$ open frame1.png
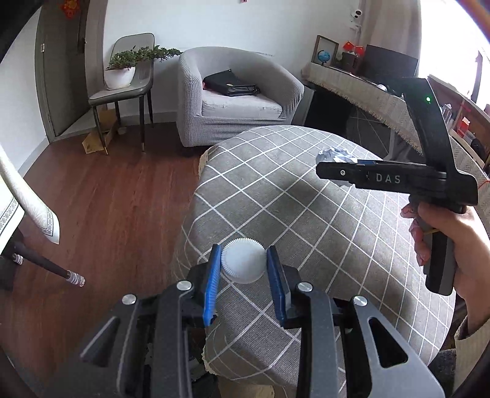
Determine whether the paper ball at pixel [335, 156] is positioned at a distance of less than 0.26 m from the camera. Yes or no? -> yes
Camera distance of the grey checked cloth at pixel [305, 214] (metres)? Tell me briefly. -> Depth: 0.196 m.
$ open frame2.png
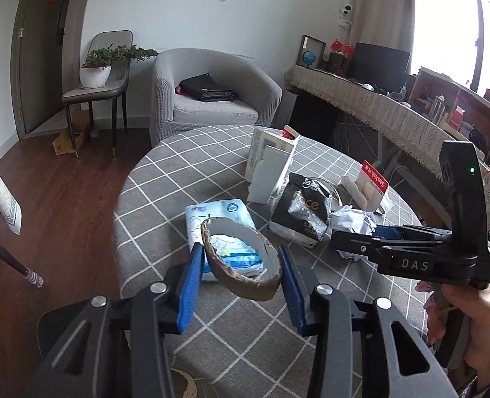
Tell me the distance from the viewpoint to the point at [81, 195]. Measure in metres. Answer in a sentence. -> The point at [81, 195] sits about 0.818 m away.
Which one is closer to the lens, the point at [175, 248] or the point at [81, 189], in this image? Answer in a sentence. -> The closer one is the point at [175, 248].
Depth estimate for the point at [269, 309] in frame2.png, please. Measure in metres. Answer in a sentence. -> I'd estimate 0.144 m.
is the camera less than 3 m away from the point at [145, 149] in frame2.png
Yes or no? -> yes
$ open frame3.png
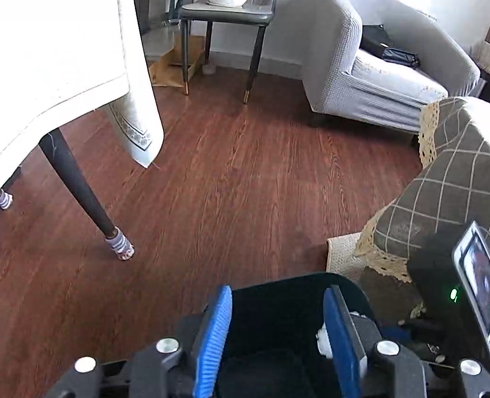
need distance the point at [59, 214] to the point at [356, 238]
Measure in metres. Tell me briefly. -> About 0.860 m apart.
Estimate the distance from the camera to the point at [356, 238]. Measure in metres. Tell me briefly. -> Around 0.723 m.
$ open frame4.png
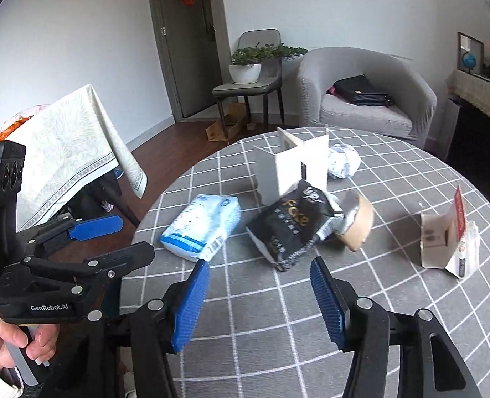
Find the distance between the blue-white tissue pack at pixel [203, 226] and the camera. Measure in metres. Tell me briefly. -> 0.208 m or so.
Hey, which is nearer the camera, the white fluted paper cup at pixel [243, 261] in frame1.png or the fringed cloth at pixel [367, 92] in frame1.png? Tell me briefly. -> Closer: the white fluted paper cup
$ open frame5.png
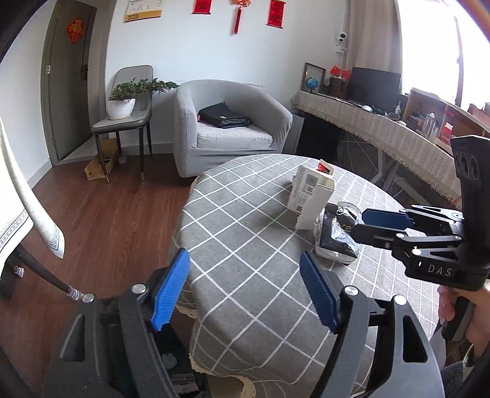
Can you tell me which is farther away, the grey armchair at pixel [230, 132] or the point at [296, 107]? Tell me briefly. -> Looks like the point at [296, 107].
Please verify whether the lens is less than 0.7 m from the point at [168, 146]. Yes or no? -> no
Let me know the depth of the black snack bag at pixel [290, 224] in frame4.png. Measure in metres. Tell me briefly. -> About 0.177 m from the camera.
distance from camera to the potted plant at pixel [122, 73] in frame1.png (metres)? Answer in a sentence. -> Its depth is about 0.767 m.
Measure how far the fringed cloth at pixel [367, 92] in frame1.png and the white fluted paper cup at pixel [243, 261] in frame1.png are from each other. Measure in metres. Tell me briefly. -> Approximately 1.230 m.
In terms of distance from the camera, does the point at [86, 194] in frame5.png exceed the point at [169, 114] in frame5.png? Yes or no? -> no
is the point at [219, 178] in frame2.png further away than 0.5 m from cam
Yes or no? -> no
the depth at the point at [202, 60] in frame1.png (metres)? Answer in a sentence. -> I'd say 1.009 m.
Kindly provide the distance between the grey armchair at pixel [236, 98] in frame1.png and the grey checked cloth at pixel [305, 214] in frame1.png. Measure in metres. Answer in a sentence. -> It's about 0.985 m.
